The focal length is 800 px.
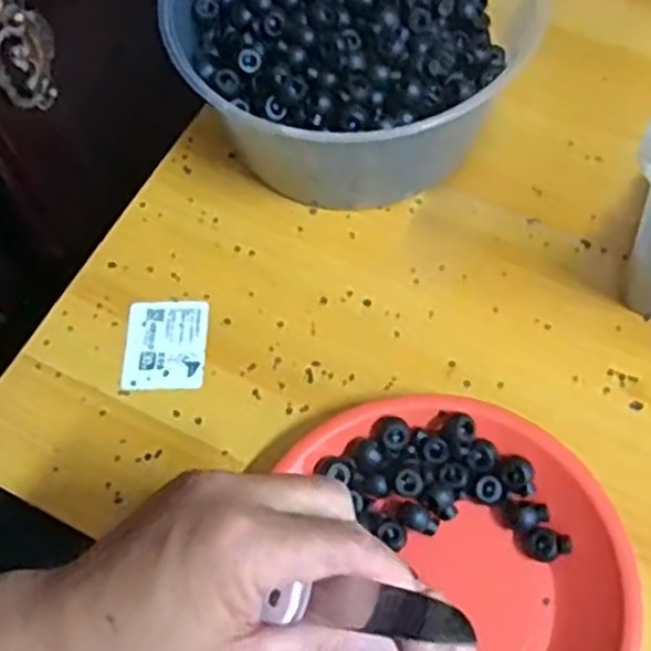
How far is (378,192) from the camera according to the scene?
20.38 inches

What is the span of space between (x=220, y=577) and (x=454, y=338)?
0.256 meters

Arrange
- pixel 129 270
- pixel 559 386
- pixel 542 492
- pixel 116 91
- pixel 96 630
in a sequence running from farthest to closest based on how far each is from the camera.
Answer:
pixel 116 91
pixel 129 270
pixel 559 386
pixel 542 492
pixel 96 630

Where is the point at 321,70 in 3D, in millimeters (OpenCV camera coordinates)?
(-3, -151, 482)

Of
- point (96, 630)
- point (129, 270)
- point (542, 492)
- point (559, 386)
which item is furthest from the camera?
point (129, 270)

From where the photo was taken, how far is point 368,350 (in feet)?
1.590

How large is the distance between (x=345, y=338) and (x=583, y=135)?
218mm

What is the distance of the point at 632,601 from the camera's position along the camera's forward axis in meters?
0.384

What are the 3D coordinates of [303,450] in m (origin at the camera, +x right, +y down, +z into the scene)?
(-0.012, 0.068, 0.436)

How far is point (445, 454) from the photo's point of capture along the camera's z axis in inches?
16.99

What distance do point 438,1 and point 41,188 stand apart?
326 millimetres

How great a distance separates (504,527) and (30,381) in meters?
0.292

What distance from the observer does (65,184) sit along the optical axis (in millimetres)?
643

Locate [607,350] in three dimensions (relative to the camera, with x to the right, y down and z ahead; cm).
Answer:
(16.7, 1.5, 47.7)

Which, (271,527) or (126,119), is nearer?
(271,527)

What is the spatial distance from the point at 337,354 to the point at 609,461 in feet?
0.545

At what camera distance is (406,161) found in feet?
1.598

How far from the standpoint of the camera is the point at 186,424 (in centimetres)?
47.2

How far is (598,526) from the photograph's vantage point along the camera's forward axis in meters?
0.406

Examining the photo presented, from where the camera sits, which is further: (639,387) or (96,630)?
(639,387)

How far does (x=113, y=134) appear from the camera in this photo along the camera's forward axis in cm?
66.6

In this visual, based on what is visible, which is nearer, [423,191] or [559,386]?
[559,386]

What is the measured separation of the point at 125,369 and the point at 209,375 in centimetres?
5.2
